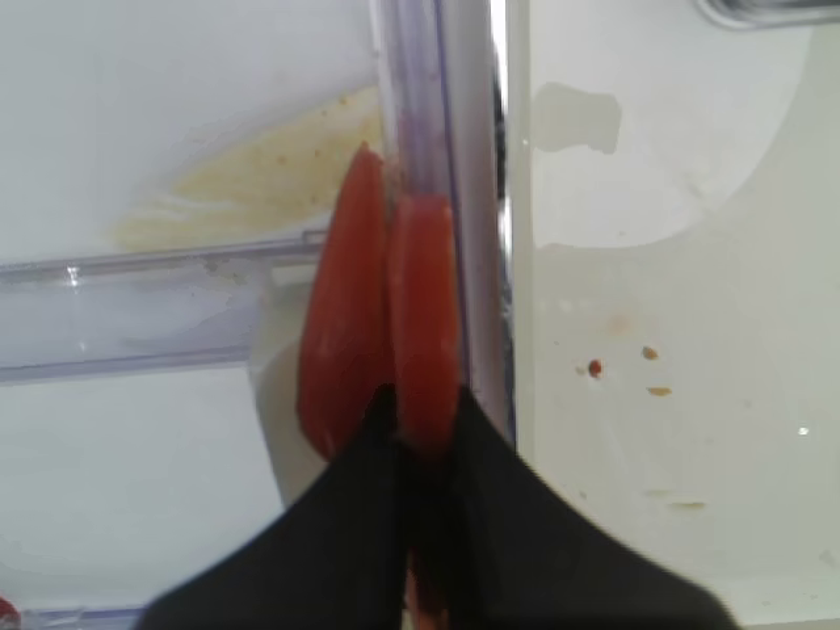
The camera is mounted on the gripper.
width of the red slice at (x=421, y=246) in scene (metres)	0.010
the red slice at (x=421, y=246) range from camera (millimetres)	97
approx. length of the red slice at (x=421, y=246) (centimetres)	4.1
